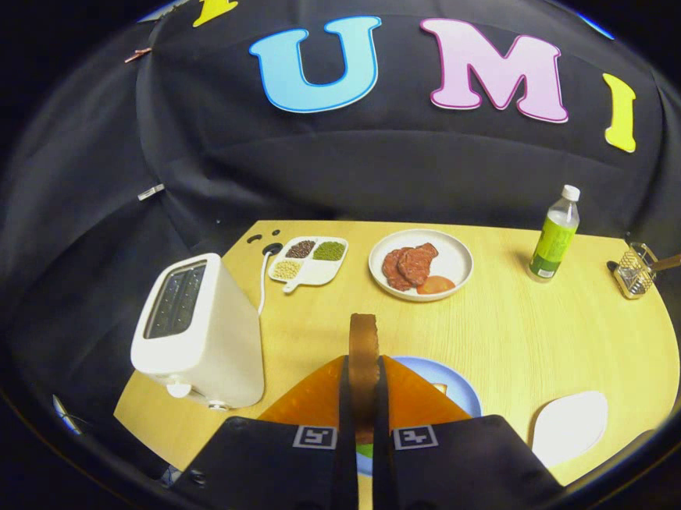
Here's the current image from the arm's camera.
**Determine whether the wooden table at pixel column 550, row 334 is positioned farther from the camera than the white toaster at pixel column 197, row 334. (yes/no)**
yes

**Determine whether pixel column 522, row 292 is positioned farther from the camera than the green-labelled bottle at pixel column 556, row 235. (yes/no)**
yes

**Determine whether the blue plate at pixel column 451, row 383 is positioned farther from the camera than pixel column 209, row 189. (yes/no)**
no

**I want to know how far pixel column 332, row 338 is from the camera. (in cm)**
38.7 cm from the camera.

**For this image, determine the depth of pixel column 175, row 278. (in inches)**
About 12.7 in.

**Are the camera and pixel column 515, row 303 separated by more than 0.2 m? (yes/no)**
yes

